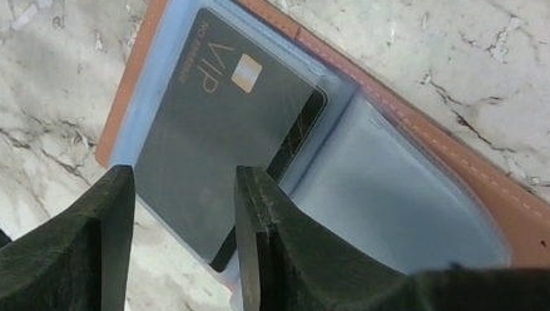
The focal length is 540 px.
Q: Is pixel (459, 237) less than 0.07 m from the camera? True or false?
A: False
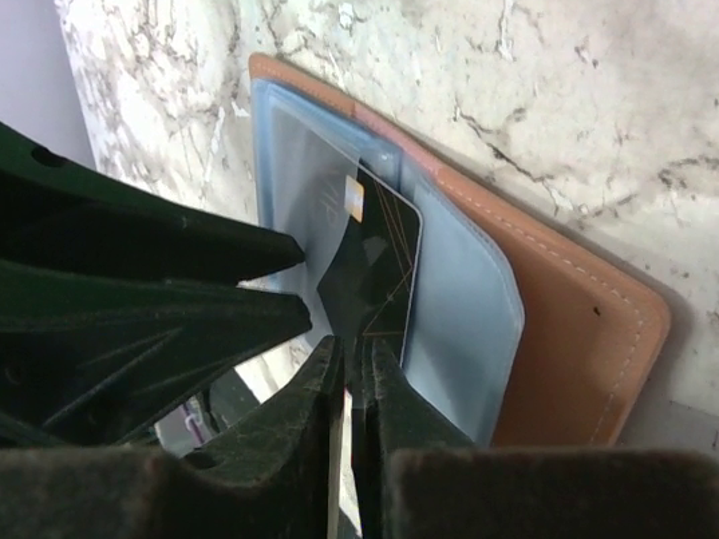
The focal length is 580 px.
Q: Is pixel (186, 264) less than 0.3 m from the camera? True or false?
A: True
